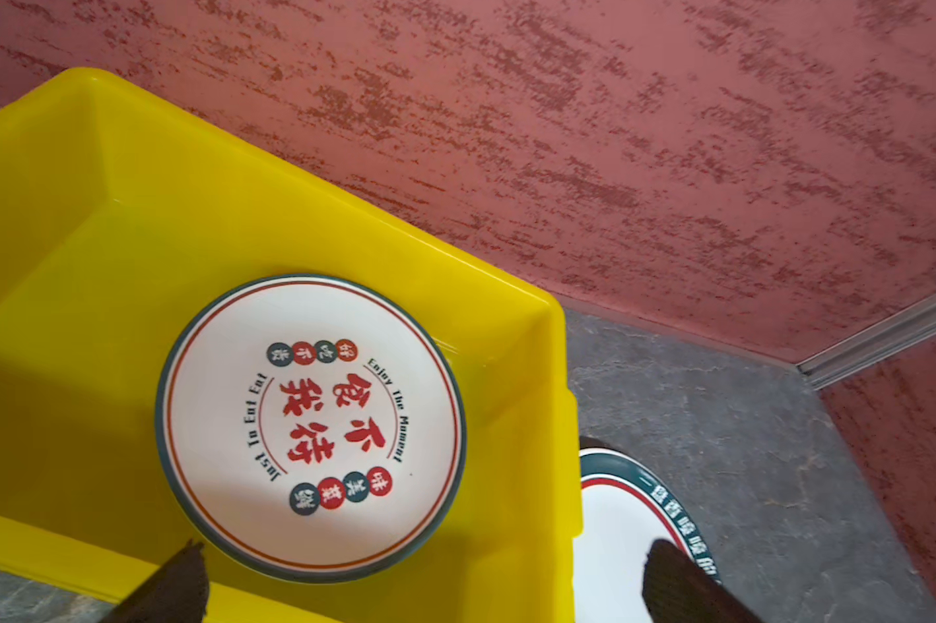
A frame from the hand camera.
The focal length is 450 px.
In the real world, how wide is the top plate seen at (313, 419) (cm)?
Approx. 19.3 cm.
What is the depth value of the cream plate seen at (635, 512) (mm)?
Approx. 385 mm.
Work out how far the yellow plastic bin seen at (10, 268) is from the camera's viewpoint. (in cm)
Approx. 27.4 cm.
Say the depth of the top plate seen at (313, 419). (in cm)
Approx. 29.9 cm.
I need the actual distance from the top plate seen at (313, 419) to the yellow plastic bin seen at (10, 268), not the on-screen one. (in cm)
Approx. 20.5 cm.
